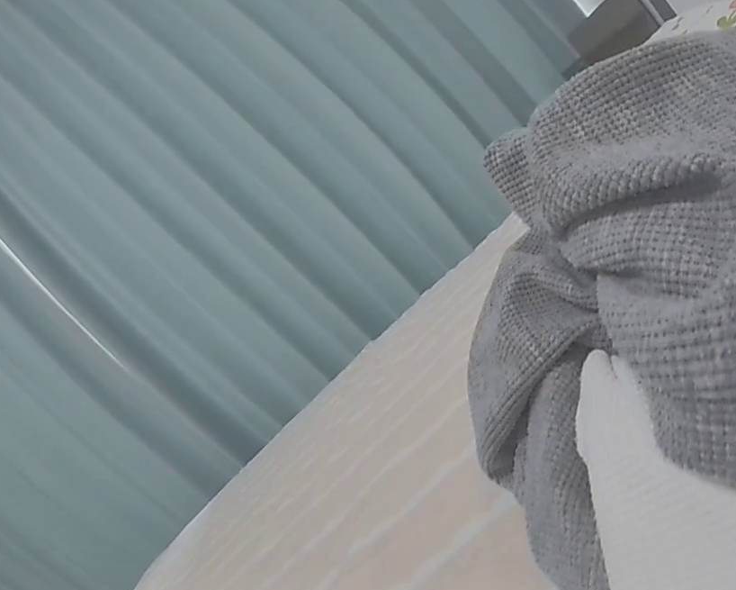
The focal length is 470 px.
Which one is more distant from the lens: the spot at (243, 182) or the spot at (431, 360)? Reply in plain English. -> The spot at (243, 182) is farther.
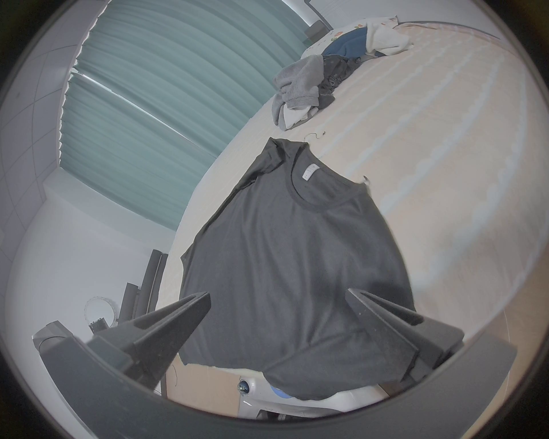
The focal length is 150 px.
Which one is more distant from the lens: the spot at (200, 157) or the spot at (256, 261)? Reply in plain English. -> The spot at (200, 157) is farther.
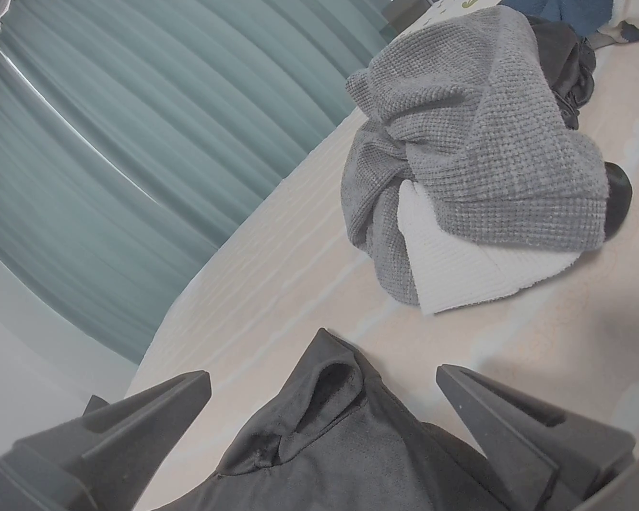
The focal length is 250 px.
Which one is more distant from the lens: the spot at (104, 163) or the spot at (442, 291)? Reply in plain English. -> The spot at (104, 163) is farther.
